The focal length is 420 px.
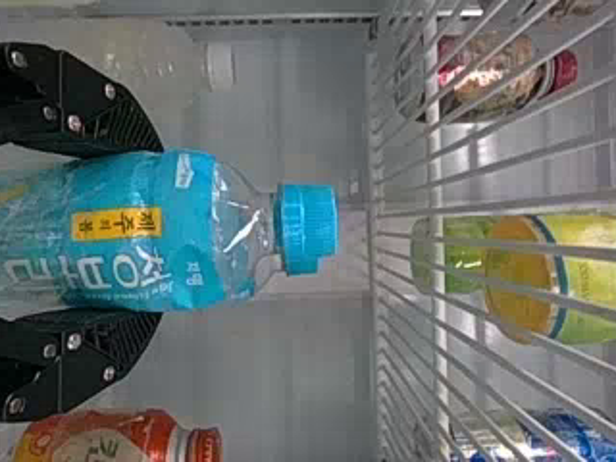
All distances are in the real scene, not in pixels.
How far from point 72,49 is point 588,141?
0.923 feet

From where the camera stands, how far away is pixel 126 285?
0.502 ft

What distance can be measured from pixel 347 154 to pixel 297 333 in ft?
0.645

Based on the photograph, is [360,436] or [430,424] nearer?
[430,424]

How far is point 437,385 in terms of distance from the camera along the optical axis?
0.270 metres

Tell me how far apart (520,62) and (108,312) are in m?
0.310

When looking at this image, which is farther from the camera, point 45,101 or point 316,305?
point 316,305

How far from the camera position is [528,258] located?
171 millimetres

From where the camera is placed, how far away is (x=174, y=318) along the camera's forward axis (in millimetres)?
436

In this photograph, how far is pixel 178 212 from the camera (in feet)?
0.489

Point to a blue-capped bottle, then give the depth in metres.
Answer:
[116, 231], 0.145 metres

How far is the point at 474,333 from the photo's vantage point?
46.1 centimetres

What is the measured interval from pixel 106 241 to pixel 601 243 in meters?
0.183

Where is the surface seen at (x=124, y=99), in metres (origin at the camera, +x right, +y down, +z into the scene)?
(-0.070, -0.050, 0.157)

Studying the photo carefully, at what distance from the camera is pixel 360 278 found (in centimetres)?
43.5

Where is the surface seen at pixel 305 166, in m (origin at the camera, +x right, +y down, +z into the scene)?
(-0.003, -0.068, 0.439)

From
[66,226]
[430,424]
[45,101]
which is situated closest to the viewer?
[45,101]

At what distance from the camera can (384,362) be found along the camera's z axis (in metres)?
0.422
